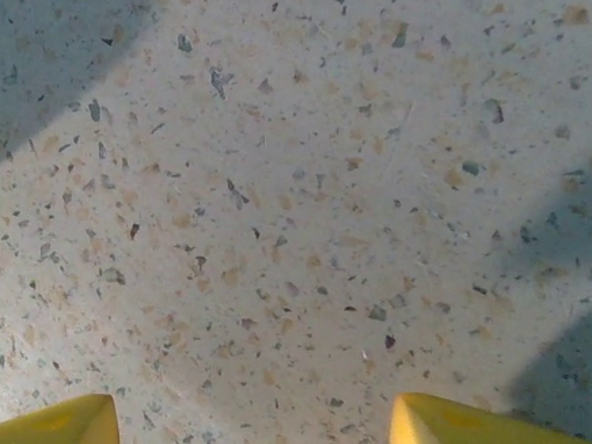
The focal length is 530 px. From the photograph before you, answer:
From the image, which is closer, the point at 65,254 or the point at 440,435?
the point at 440,435

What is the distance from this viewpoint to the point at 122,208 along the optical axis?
0.118 meters

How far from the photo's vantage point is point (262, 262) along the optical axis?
10.9 cm

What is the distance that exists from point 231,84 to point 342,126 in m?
0.025

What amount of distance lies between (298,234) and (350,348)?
2.5 centimetres

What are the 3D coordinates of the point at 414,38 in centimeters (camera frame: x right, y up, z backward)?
(2.2, 3.4, -10.0)

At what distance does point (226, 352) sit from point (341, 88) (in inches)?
2.32

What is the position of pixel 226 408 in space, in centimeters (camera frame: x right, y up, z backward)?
(-1.5, -4.0, -11.3)

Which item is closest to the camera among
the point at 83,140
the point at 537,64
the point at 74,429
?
the point at 74,429

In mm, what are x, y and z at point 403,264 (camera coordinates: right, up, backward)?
(20, -8, -102)

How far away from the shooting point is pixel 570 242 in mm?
95

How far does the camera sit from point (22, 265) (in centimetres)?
12.7

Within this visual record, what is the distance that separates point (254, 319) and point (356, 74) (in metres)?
0.053

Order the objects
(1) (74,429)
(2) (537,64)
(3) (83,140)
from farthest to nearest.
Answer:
(3) (83,140) → (2) (537,64) → (1) (74,429)

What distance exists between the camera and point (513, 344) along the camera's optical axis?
3.83 inches

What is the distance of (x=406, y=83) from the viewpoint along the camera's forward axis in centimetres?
10.1

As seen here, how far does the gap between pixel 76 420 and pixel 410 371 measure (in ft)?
0.197

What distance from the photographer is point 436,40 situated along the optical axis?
0.099 metres

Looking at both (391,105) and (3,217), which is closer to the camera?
(391,105)

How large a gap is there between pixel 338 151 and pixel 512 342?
0.153 feet

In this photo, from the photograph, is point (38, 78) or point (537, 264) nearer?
point (537, 264)

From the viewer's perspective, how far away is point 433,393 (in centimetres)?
10.1

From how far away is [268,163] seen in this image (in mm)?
109
